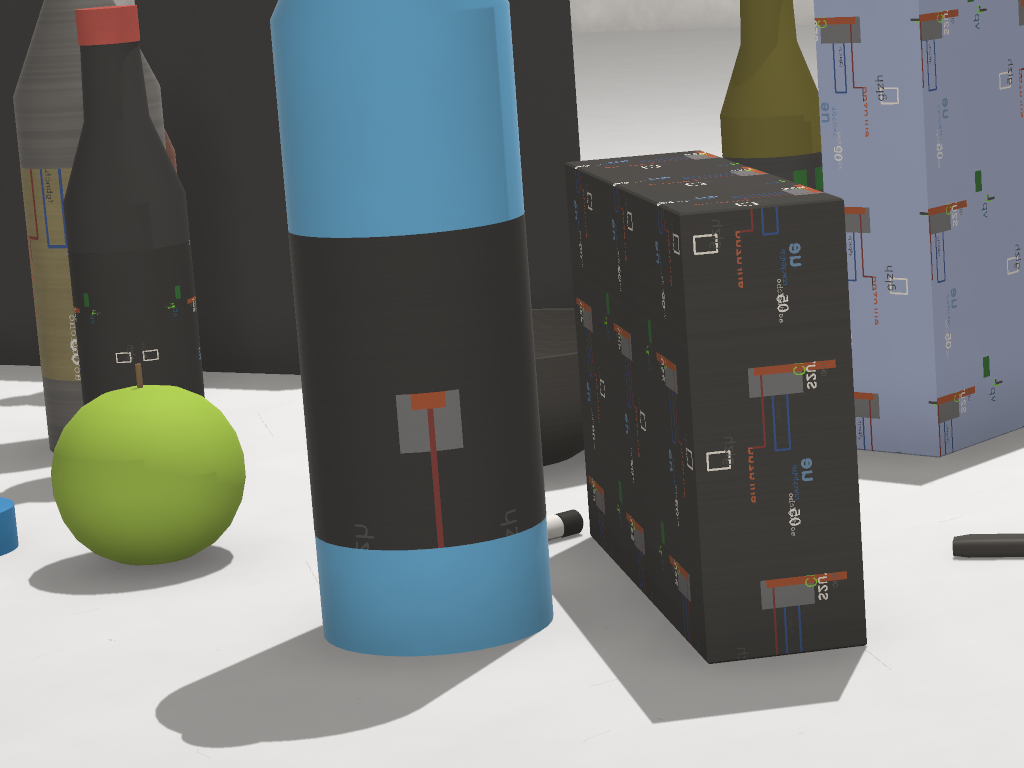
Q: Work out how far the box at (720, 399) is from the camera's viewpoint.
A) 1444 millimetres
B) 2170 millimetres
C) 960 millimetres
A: C
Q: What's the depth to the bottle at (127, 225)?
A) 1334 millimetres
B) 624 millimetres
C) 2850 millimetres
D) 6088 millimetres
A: A
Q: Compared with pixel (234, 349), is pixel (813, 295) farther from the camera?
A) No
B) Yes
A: A
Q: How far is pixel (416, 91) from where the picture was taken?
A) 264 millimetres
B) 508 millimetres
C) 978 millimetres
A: C
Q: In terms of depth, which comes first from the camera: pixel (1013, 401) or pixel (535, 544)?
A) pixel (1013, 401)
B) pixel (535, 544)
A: B
